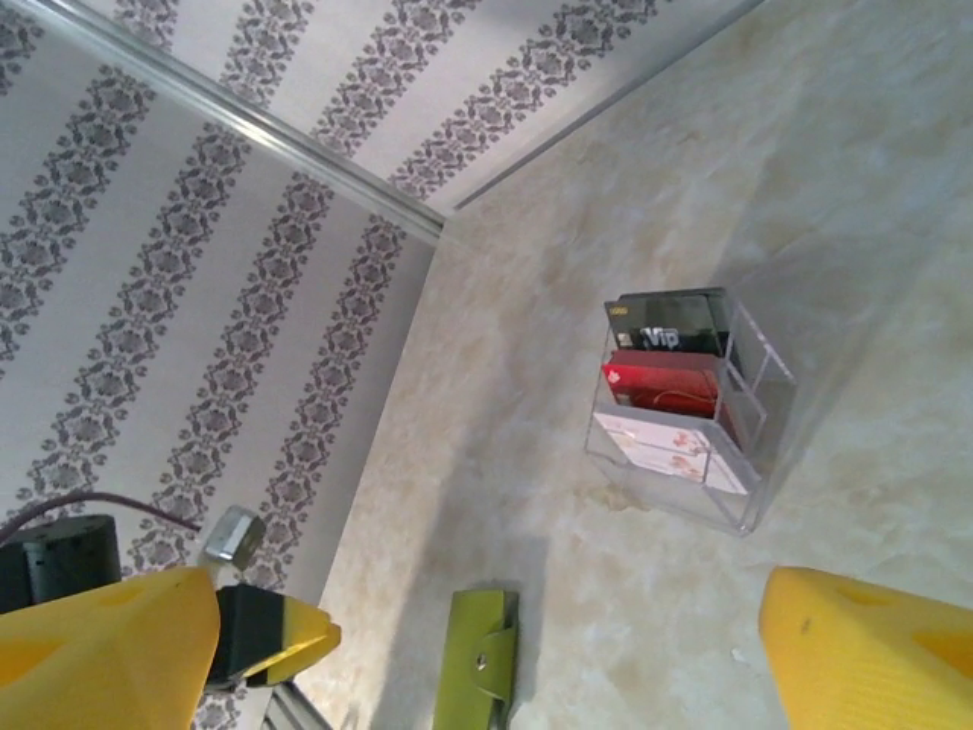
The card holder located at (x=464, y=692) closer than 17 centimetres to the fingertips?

No.

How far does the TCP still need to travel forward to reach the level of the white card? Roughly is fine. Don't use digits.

Twenty-three centimetres.

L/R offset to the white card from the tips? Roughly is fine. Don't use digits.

Eleven centimetres to the right.

